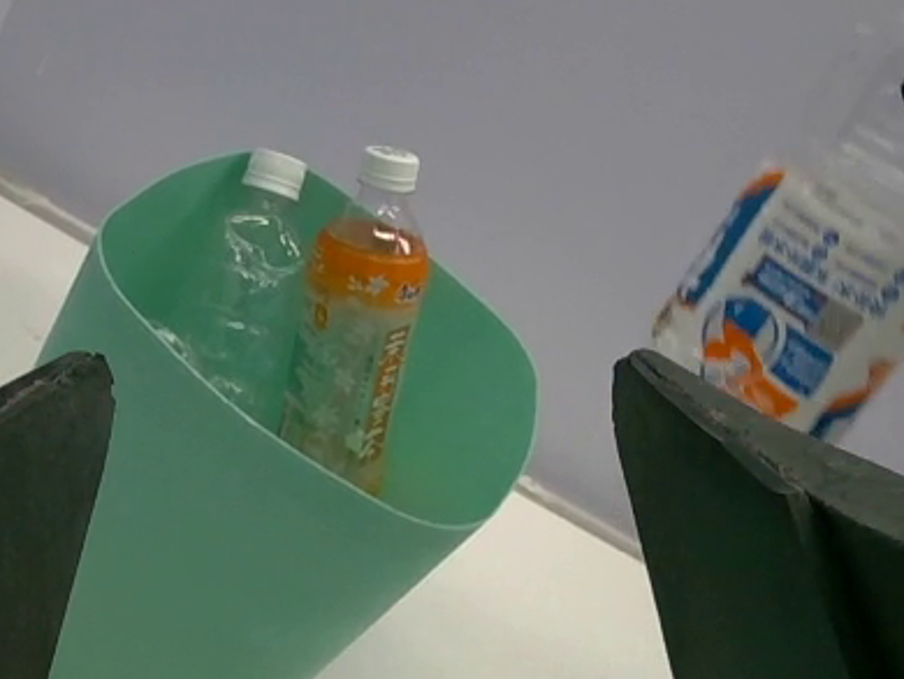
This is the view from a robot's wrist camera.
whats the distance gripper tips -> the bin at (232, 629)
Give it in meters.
0.264 meters
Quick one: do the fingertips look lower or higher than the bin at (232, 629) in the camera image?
higher
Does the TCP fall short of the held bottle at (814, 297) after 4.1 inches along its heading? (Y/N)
N
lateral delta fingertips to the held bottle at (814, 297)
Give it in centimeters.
12.8 centimeters to the right
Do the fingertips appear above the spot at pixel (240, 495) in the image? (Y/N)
Y
